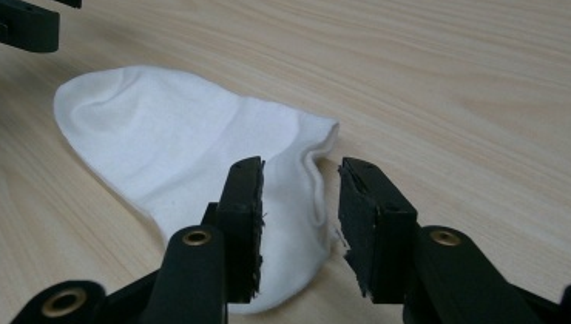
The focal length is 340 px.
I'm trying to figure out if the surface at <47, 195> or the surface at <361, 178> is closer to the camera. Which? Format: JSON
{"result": "surface at <361, 178>"}
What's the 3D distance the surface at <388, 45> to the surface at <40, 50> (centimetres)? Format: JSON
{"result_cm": 19.2}
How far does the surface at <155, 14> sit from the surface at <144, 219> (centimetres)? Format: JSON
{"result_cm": 18.2}
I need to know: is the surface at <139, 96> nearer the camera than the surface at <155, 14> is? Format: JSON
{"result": true}
